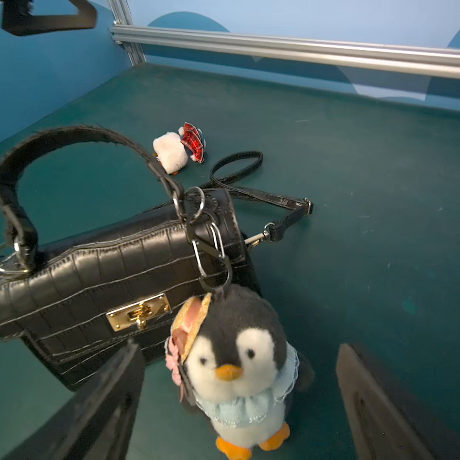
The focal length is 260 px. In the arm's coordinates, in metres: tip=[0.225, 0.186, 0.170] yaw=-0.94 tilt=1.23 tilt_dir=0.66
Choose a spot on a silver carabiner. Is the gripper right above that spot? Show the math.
Silver carabiner: pixel (210, 254)
Where the gripper would land: (249, 415)
Gap right in the image ≈ -0.020 m
Gap up in the image ≈ 0.076 m
Image right, in the arm's axes = (cos(yaw), sin(yaw)) = (cos(-0.94), sin(-0.94)) = (0.590, -0.808)
Image up, in the arm's axes = (-sin(yaw), cos(yaw)) = (0.808, 0.590)
Move = gap right * image right + gap up * image up = -0.020 * (0.590, -0.808) + 0.076 * (0.808, 0.590) = (0.050, 0.061) m
New position = tip + move = (0.225, 0.186) + (0.050, 0.061) = (0.275, 0.247) m
Distance to move = sqrt(0.050^2 + 0.061^2) = 0.079 m
Lined up (within 0.02 m)? 0.079 >= 0.02, so no
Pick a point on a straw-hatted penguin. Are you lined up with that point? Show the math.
Straw-hatted penguin: pixel (239, 375)
Where the gripper would land: (249, 415)
Gap right in the image ≈ -0.003 m
Gap up in the image ≈ 0.012 m
Image right, in the arm's axes = (cos(yaw), sin(yaw)) = (cos(-0.94), sin(-0.94)) = (0.590, -0.808)
Image up, in the arm's axes = (-sin(yaw), cos(yaw)) = (0.808, 0.590)
Move = gap right * image right + gap up * image up = -0.003 * (0.590, -0.808) + 0.012 * (0.808, 0.590) = (0.008, 0.010) m
New position = tip + move = (0.225, 0.186) + (0.008, 0.010) = (0.233, 0.196) m
Distance to move = sqrt(0.008^2 + 0.010^2) = 0.013 m
Lined up (within 0.02 m)? 0.013 < 0.02, so yes
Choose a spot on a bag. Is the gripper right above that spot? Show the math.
Bag: pixel (90, 287)
Where the gripper would land: (249, 415)
Gap right in the image ≈ -0.103 m
Gap up in the image ≈ 0.061 m
Image right, in the arm's axes = (cos(yaw), sin(yaw)) = (cos(-0.94), sin(-0.94)) = (0.590, -0.808)
Image up, in the arm's axes = (-sin(yaw), cos(yaw)) = (0.808, 0.590)
Move = gap right * image right + gap up * image up = -0.103 * (0.590, -0.808) + 0.061 * (0.808, 0.590) = (-0.011, 0.119) m
New position = tip + move = (0.225, 0.186) + (-0.011, 0.119) = (0.214, 0.305) m
Distance to move = sqrt((-0.011)^2 + 0.119^2) = 0.120 m
Lined up (within 0.02 m)? 0.120 >= 0.02, so no
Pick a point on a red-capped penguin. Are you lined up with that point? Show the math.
Red-capped penguin: pixel (171, 150)
Where the gripper would land: (249, 415)
Gap right in the image ≈ -0.114 m
Gap up in the image ≈ 0.334 m
Image right, in the arm's axes = (cos(yaw), sin(yaw)) = (cos(-0.94), sin(-0.94)) = (0.590, -0.808)
Image up, in the arm's axes = (-sin(yaw), cos(yaw)) = (0.808, 0.590)
Move = gap right * image right + gap up * image up = -0.114 * (0.590, -0.808) + 0.334 * (0.808, 0.590) = (0.203, 0.289) m
New position = tip + move = (0.225, 0.186) + (0.203, 0.289) = (0.428, 0.475) m
Distance to move = sqrt(0.203^2 + 0.289^2) = 0.353 m
Lined up (within 0.02 m)? 0.353 >= 0.02, so no
